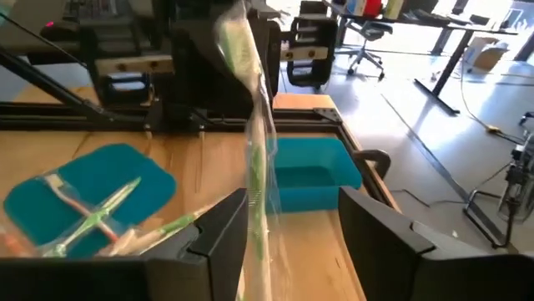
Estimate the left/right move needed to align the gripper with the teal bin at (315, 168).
3.0 in to the right

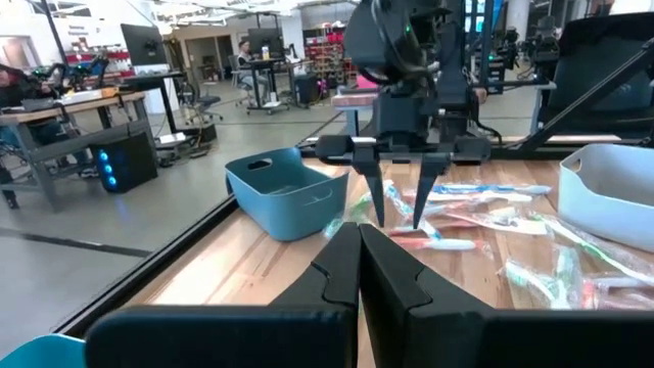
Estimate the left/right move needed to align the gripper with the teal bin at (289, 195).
2.5 in to the left

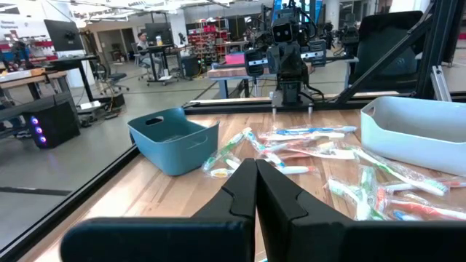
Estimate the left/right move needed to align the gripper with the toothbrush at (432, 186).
10.7 in to the right

